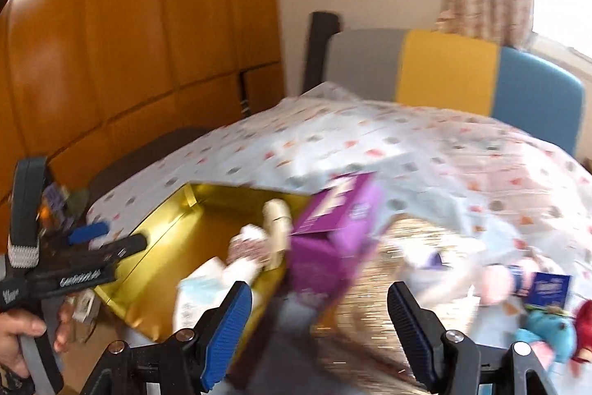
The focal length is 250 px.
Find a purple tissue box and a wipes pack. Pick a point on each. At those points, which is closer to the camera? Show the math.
Purple tissue box: pixel (332, 234), depth: about 19.4 cm
Wipes pack: pixel (193, 295), depth: about 22.7 cm
Compare the depths: 19.4 < 22.7
Answer: purple tissue box
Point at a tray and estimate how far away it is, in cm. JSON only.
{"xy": [168, 217], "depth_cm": 40.2}
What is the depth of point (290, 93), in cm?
153.9
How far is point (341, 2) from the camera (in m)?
0.974
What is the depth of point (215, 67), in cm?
105.8
